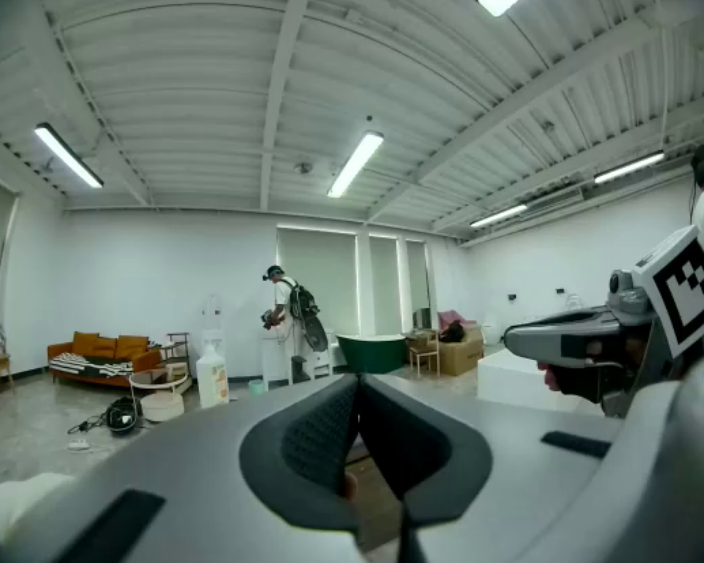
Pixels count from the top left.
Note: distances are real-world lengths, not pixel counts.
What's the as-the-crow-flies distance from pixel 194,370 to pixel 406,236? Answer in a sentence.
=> The direct distance between pixel 194,370 and pixel 406,236 works out to 16.9 feet.
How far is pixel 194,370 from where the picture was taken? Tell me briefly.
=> The distance between the lens and pixel 194,370 is 9.0 feet.
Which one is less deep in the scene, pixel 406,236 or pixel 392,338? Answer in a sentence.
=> Of the two, pixel 406,236 and pixel 392,338, the one nearest the camera is pixel 392,338.
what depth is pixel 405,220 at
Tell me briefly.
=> The distance from the camera to pixel 405,220 is 14.9 feet.
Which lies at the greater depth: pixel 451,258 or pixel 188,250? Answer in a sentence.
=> Comparing pixel 188,250 and pixel 451,258, the more distant object is pixel 451,258.
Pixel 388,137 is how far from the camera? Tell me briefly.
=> The z-distance from the camera to pixel 388,137 is 6.9 feet.
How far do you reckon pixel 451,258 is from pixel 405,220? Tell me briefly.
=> The distance from pixel 451,258 to pixel 405,220 is 6.5 feet.
